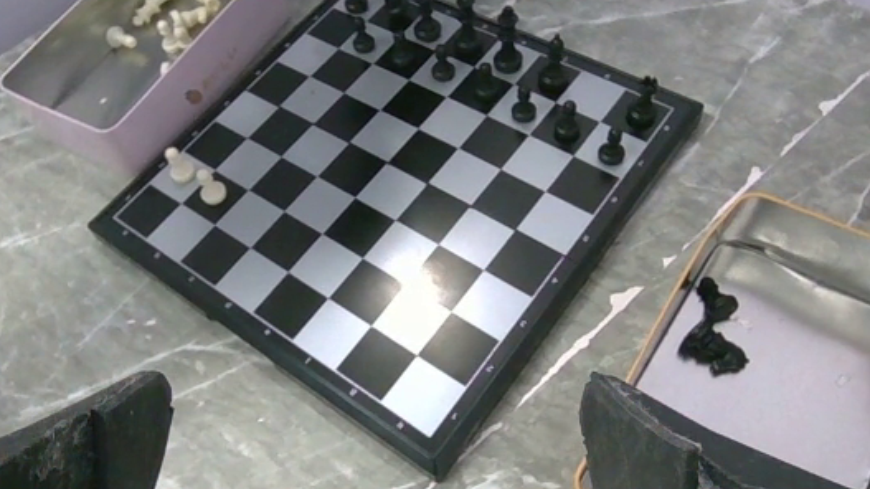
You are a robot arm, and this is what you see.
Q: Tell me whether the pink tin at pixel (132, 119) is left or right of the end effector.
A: left
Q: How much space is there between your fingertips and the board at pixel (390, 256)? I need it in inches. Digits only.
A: 10.7
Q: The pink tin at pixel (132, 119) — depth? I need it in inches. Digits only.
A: 18.2
